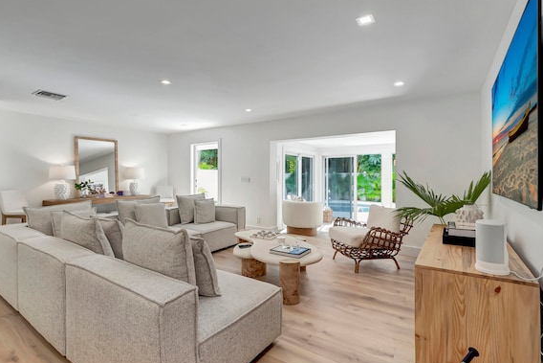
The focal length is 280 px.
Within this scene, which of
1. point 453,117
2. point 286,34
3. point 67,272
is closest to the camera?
point 67,272

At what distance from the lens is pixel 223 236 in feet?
14.9

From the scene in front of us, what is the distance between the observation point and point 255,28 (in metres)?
2.14

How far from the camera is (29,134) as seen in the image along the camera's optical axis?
4.98 m

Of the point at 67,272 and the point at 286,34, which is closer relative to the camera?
the point at 67,272

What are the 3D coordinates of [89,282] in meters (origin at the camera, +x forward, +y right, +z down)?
(1.51, -1.00, 0.55)

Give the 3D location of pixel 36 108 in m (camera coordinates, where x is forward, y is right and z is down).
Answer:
(4.59, -3.90, -1.21)

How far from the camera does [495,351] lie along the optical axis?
133 centimetres

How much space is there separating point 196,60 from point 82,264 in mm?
2055

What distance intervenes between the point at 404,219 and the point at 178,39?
360cm

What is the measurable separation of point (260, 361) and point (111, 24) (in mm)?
2634

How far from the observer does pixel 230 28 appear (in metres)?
2.15

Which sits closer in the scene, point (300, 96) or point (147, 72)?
point (147, 72)

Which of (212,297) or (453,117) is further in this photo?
(453,117)

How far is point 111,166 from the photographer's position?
20.2 feet

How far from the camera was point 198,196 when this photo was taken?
16.6 feet

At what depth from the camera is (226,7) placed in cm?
188

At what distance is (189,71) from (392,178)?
5885 mm

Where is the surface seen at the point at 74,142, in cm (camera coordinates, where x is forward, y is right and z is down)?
(556, -397, -79)

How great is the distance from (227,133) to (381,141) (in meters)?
3.73

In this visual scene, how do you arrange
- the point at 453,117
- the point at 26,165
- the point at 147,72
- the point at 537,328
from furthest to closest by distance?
the point at 26,165, the point at 453,117, the point at 147,72, the point at 537,328

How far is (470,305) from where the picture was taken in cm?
141

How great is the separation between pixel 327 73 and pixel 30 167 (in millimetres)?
5444
